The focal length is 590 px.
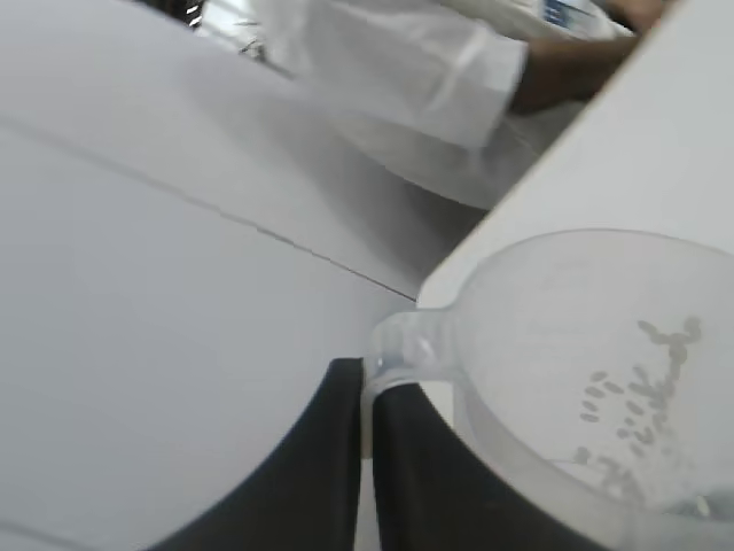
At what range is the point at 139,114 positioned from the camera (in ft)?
2.415

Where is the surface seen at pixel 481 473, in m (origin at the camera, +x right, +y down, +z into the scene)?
(0.014, 0.027, 0.077)

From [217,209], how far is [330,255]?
150 millimetres

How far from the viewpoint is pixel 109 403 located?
516mm

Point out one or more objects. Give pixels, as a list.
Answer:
- scoop (585, 380)

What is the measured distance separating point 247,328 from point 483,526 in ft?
1.926

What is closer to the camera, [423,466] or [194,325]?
[423,466]

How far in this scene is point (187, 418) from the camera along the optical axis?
1.783ft

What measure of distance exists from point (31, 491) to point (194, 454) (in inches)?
4.94

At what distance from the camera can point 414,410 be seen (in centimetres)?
9.5

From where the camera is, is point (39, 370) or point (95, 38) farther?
point (95, 38)

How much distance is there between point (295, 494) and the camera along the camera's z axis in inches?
2.80

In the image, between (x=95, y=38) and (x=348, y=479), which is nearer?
(x=348, y=479)

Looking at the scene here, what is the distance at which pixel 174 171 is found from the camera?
0.708 m

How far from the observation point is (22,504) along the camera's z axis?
0.444 meters

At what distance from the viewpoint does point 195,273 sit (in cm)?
63.8

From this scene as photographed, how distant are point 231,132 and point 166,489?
1.538 ft

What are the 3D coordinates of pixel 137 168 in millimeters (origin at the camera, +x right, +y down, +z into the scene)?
(-271, -107, 684)
